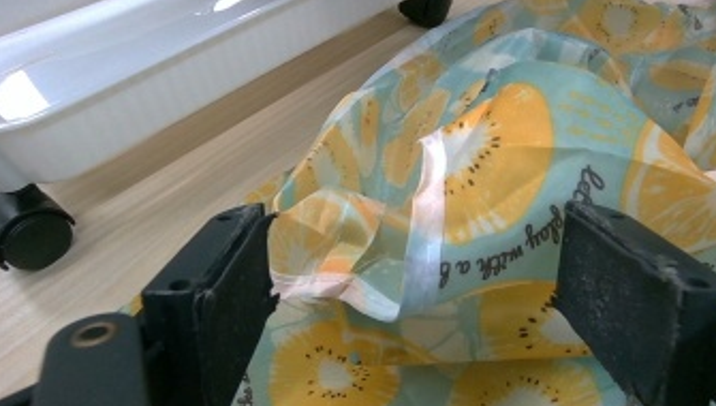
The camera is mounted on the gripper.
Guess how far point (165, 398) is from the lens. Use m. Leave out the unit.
0.071
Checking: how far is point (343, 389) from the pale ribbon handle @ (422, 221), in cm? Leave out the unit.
7.7
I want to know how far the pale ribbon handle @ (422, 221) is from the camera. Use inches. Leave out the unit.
4.8
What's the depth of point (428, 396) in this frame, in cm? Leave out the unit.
16.2
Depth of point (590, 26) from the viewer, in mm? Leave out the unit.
269
